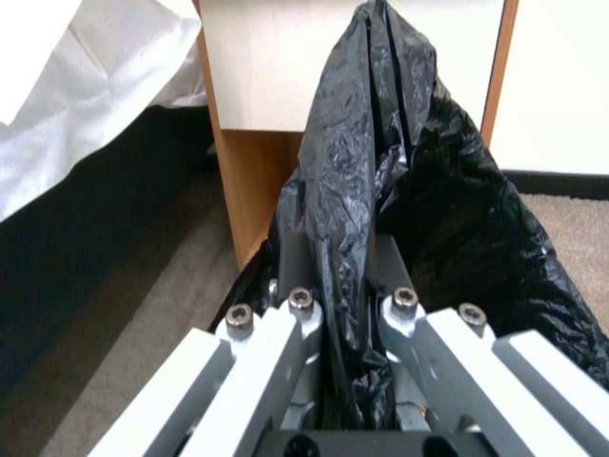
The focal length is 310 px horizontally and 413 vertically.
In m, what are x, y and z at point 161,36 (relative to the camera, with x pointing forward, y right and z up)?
(0.328, -0.149, 0.152)

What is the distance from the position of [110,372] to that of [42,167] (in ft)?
1.301

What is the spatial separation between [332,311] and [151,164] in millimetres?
474

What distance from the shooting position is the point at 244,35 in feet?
1.361

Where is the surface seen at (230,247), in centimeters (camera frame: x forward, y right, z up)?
(75.1, -17.1, -3.9)

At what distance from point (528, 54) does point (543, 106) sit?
10.2 centimetres

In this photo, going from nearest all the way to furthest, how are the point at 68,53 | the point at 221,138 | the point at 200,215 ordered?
1. the point at 68,53
2. the point at 221,138
3. the point at 200,215

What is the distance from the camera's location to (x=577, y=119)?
684mm

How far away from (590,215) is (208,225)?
0.929 meters

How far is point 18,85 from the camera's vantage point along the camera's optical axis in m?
0.201

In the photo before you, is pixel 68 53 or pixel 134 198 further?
pixel 134 198

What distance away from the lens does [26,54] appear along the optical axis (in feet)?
0.664

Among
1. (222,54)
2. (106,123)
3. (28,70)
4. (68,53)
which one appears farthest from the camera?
(222,54)

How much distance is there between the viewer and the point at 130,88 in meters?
0.326

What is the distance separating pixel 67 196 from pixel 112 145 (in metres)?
0.082

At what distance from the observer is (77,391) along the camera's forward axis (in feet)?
1.756

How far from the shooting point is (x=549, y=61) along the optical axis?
65.4cm

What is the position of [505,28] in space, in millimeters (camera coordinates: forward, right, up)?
(338, 226, 164)

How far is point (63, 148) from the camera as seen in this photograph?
0.278 metres

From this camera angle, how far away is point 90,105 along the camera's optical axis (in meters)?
0.301

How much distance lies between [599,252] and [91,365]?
3.354 feet

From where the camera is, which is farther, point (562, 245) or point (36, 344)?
point (562, 245)

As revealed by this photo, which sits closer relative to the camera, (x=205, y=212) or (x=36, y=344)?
(x=36, y=344)
